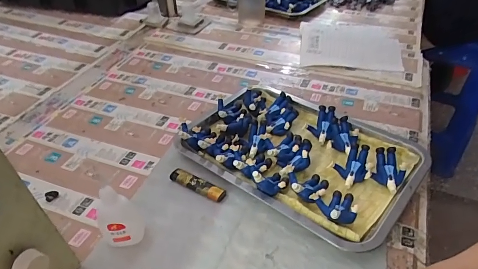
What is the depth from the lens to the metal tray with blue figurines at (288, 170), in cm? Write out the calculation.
Edge pixels: (184, 122), (383, 241)
Physical size across the view ≈ 32.6 cm
Size in pixels = sqrt((383 - 184)^2 + (241 - 122)^2) = 232 px
Focal length ≈ 330 px
Distance = focal length * physical size / size in pixels = 330 * 32.6 / 232 = 46.4 cm
